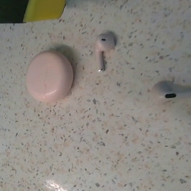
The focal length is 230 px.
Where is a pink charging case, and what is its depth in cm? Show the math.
Position in the image: (50, 76)
Edges: (49, 51), (49, 102)
Size in pixels = 102 − 51 = 51 px
Actual size ≈ 4.7 cm
Distance = focal length × actual size ÷ size in pixels = 230 × 4.7 ÷ 51 = 21.2 cm
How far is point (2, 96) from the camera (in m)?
0.26
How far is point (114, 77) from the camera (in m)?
0.20
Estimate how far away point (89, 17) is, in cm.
21.4
